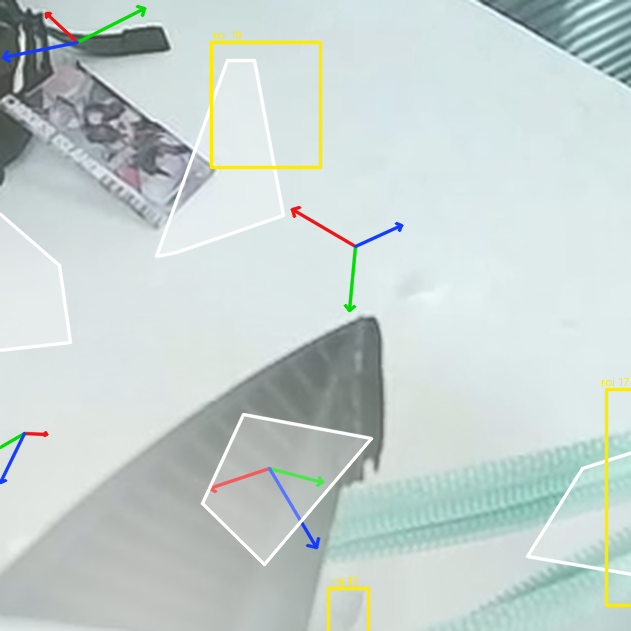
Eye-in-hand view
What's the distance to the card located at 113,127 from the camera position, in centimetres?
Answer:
51.8cm
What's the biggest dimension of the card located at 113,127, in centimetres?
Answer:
9.6cm
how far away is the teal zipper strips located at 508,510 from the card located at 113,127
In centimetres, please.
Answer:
40.6cm
